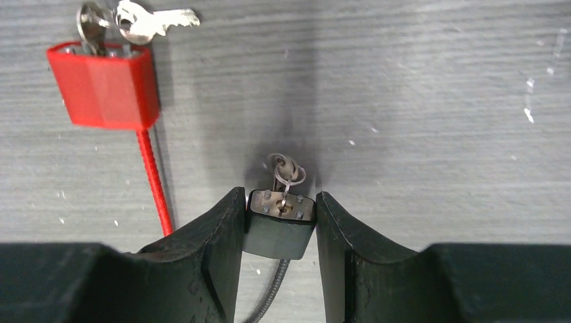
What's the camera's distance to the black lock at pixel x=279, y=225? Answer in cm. 13.8 cm
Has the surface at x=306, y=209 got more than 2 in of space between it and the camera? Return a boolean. True
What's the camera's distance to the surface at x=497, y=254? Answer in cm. 3.4 cm
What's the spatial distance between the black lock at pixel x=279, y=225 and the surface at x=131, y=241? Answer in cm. 11.1 cm
